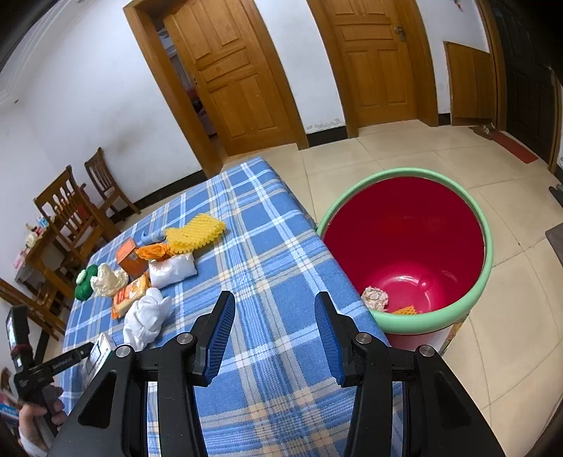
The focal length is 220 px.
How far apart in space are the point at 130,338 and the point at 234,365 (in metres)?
0.128

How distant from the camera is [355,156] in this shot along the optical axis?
1416 millimetres

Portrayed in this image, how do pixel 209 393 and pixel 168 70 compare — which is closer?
pixel 209 393

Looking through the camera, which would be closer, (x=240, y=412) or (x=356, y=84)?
(x=240, y=412)

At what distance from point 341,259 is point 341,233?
0.052 meters

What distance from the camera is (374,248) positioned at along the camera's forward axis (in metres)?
0.393

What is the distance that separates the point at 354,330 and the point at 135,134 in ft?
7.431

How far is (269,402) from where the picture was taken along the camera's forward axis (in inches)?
5.25

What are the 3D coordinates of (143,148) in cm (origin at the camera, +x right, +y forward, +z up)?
(-128.6, 167.1, 88.9)

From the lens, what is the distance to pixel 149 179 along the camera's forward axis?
76.00 inches

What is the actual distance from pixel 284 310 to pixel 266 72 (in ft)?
6.349

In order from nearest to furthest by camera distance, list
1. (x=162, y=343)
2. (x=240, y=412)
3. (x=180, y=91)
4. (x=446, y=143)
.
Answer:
(x=240, y=412) → (x=162, y=343) → (x=446, y=143) → (x=180, y=91)

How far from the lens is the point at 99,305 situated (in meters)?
0.296

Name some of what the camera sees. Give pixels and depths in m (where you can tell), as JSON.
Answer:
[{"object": "red bin", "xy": [485, 260]}, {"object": "white bag", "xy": [172, 270], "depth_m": 0.248}, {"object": "paper ball", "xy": [374, 298], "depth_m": 0.397}]

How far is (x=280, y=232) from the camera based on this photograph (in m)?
0.262

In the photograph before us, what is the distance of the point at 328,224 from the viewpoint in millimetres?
313

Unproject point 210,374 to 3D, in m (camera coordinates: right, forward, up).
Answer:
(-0.024, 0.067, -0.049)

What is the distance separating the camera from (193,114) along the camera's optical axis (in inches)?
64.68
